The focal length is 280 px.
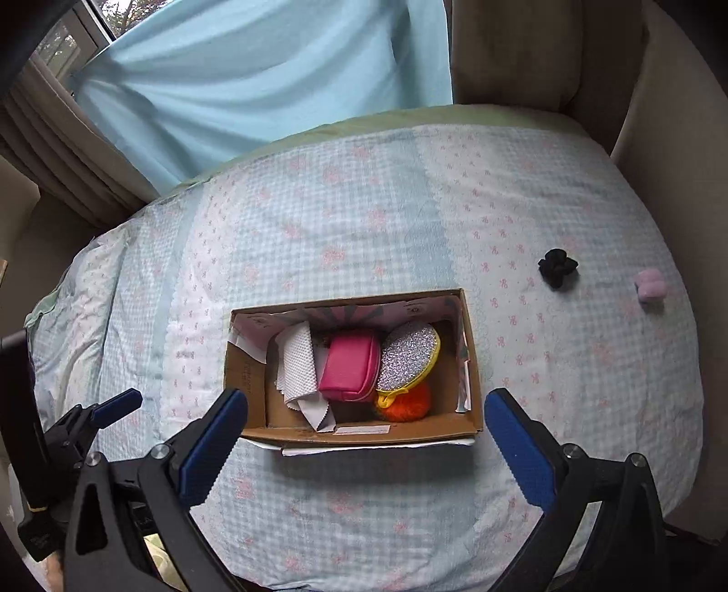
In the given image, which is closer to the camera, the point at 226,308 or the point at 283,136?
the point at 226,308

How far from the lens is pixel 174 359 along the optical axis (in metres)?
0.491

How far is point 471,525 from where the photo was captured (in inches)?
11.35

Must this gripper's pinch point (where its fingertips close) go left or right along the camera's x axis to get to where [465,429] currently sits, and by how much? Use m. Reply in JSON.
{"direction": "right", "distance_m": 0.107}

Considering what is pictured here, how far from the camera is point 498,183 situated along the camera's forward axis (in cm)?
45.9

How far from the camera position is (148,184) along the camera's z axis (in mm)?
792

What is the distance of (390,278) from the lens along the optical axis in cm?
44.8

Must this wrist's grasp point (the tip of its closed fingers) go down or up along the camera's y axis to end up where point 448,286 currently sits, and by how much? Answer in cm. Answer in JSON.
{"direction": "up", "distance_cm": 7.7}

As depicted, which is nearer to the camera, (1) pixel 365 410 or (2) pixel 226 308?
(1) pixel 365 410

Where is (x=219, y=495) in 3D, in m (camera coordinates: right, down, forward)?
(-0.261, 0.331, 0.372)

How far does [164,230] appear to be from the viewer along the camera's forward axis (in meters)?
0.654

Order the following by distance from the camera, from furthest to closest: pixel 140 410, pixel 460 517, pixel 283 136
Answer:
pixel 283 136, pixel 140 410, pixel 460 517

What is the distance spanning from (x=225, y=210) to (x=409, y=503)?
0.722 metres

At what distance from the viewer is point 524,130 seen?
49.1cm

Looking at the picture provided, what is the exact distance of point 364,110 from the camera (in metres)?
0.800

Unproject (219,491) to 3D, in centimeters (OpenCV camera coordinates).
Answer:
(-26.0, 32.1, 37.6)

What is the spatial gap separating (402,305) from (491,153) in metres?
0.430

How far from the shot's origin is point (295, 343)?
14.96 inches

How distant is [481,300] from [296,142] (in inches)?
23.69

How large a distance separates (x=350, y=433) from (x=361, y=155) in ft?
1.805

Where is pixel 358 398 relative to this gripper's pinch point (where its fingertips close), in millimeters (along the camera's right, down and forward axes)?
(-9, 69, 204)

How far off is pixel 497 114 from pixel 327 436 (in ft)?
2.618

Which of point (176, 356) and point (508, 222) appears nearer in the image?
point (508, 222)

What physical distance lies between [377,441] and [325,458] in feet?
0.468

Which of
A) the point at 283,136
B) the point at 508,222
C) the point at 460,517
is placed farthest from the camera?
the point at 283,136

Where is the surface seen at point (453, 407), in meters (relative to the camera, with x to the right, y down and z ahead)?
(0.120, 0.130, 0.352)

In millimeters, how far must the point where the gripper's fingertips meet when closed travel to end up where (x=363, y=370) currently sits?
217
